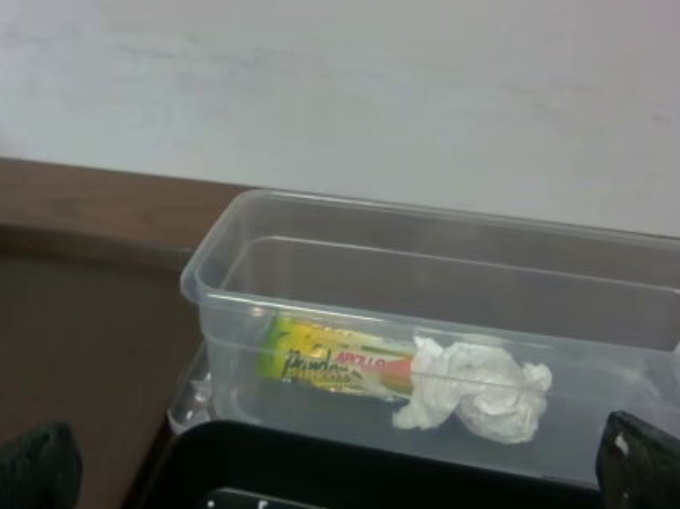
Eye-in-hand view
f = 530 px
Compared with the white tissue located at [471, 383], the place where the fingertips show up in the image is lower.
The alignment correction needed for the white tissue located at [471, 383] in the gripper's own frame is 7.0cm to the right and 8.8cm down.
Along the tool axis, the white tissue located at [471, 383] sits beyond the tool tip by 14.2cm.
